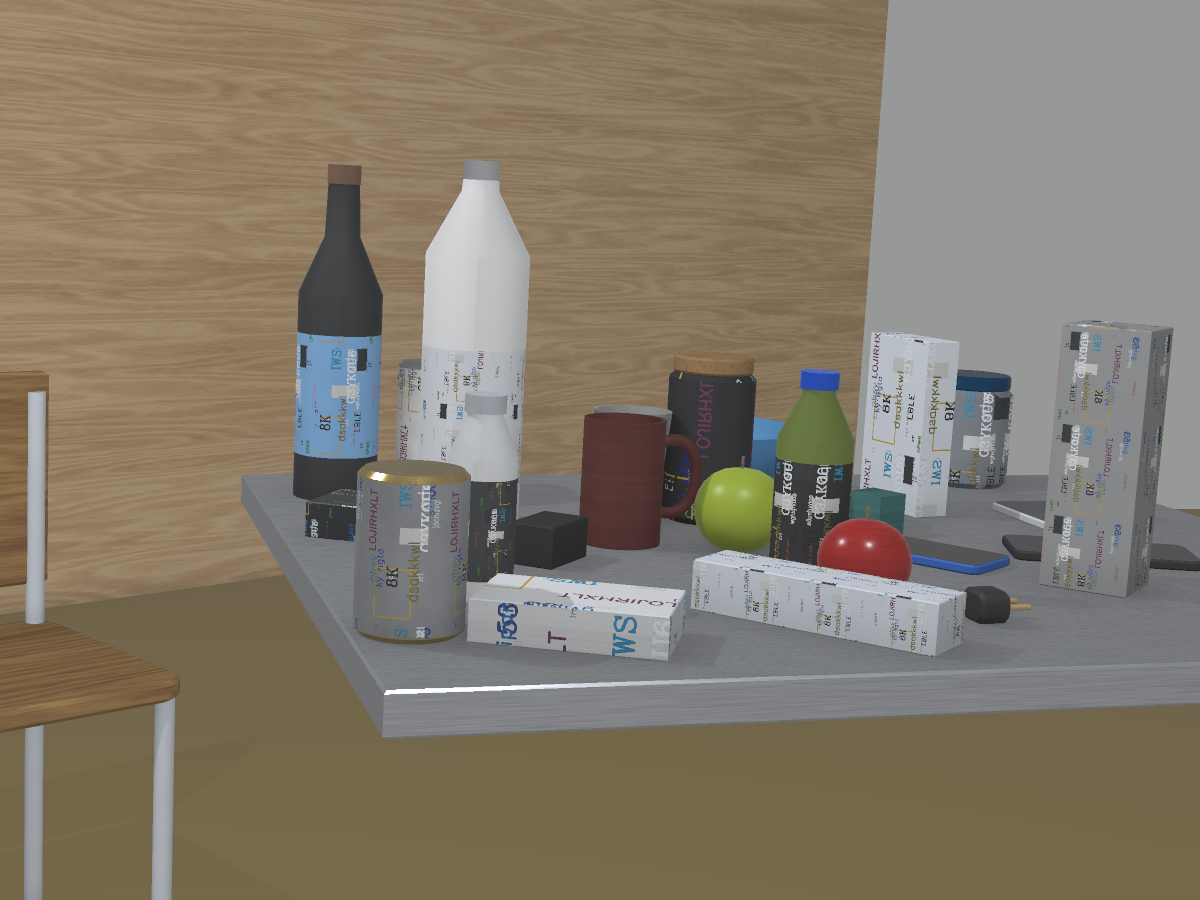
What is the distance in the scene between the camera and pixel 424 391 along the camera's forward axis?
1.547m

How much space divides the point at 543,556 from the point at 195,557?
12.458 ft

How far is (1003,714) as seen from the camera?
426.1 centimetres

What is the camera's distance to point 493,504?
1297 mm

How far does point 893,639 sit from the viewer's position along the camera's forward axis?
4.056ft

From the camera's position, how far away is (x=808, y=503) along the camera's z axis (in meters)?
1.379

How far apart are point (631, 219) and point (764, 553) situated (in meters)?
4.608

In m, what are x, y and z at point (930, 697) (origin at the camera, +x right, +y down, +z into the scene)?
(0.214, 0.160, 1.188)

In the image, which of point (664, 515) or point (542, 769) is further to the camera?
point (542, 769)

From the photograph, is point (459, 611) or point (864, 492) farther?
point (864, 492)

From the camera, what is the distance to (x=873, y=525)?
134.2 centimetres

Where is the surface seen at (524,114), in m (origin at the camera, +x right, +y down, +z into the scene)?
(-0.233, -1.036, 5.669)

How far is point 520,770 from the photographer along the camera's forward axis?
12.091 feet

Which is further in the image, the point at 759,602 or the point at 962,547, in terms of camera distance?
the point at 962,547

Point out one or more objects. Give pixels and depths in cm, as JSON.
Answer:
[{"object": "bottle", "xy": [337, 351], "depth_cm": 163.6}]

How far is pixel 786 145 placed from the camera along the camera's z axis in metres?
6.554

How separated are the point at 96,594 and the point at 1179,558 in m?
3.784

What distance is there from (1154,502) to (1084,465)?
0.083 m
